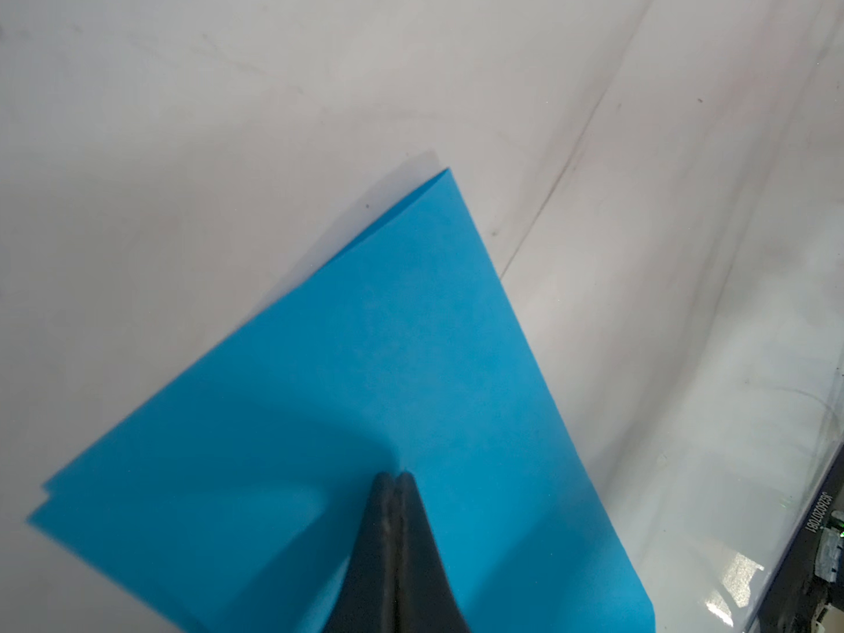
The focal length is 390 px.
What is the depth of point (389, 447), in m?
0.097
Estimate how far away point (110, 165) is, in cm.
6.3
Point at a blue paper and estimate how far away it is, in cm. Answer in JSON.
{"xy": [382, 373], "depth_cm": 9.4}
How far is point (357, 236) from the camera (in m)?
0.087
